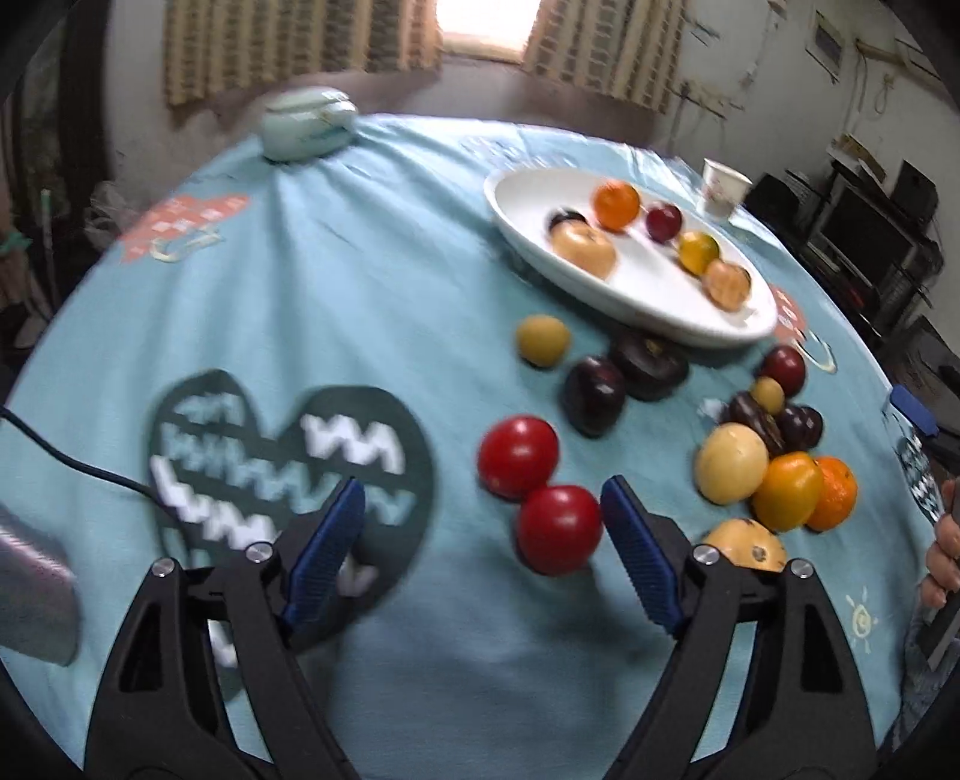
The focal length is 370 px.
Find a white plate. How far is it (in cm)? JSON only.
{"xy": [648, 291], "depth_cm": 24.4}
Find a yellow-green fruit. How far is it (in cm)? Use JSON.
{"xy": [541, 336], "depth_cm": 17.9}
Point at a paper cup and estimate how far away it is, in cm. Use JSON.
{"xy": [725, 188], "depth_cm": 37.4}
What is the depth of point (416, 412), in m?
0.159
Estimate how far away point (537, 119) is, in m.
0.909
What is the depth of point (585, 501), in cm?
11.4
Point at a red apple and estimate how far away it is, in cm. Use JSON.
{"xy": [665, 220], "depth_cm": 28.7}
